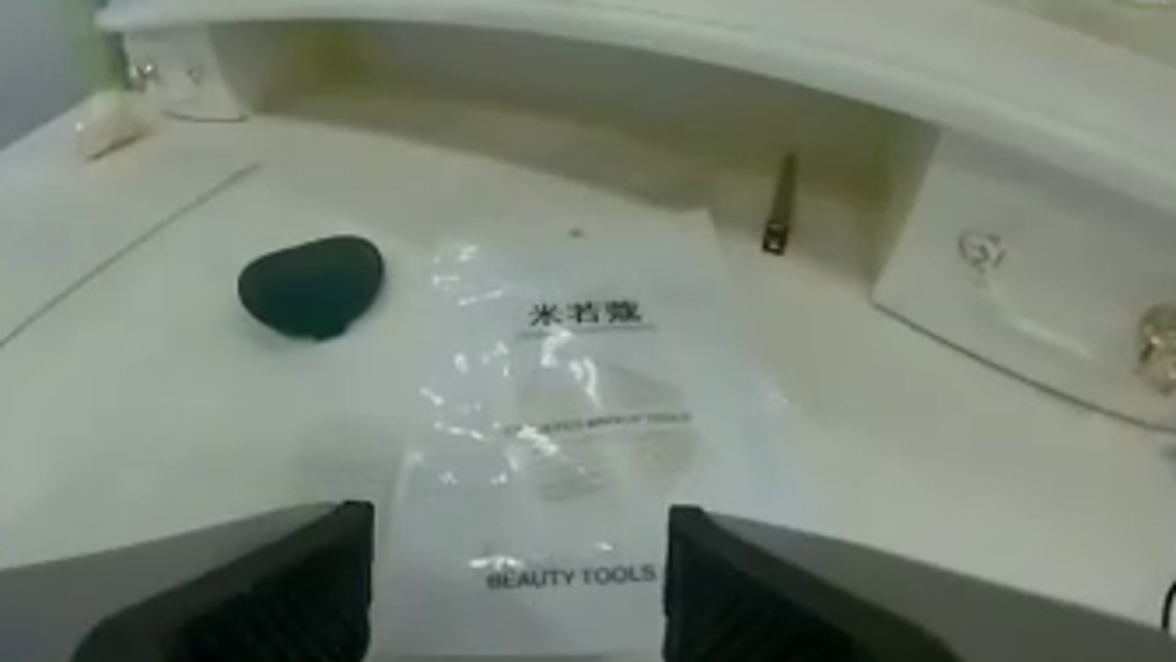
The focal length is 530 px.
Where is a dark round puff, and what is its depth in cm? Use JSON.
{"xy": [316, 288], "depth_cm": 18.7}
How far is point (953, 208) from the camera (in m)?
0.132
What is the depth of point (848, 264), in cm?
18.9
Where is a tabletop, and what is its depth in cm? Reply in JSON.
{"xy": [33, 352], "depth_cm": 18.5}
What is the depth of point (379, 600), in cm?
11.5
